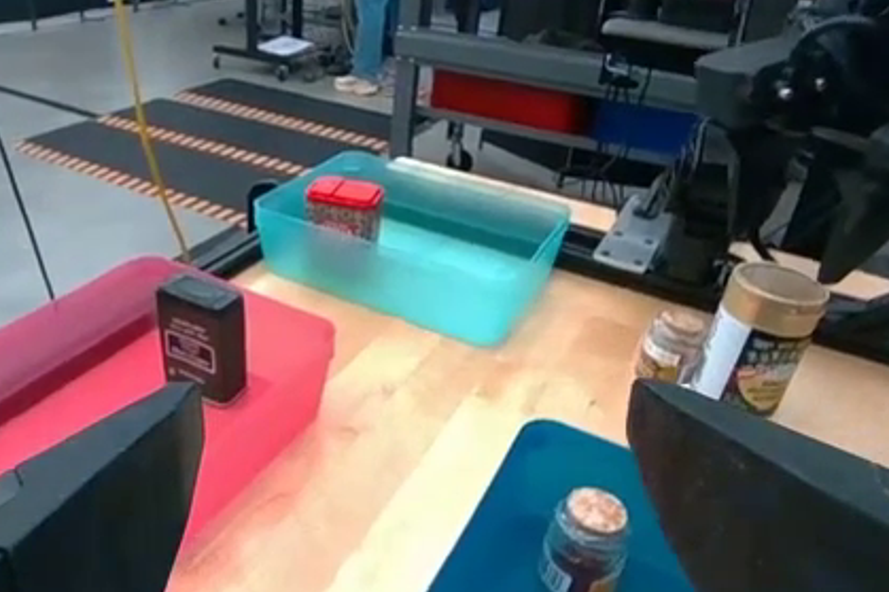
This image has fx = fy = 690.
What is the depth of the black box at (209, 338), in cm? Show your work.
True size ≈ 6.1 cm
Edge pixels: (162, 338), (245, 338)
Apparent size = 245 − 162 = 83 px
Distance = focal length × true size / apparent size = 690 × 6.1 / 83 = 50.7 cm
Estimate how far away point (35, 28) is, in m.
5.39
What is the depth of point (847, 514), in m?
0.07
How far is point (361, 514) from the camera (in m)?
0.42
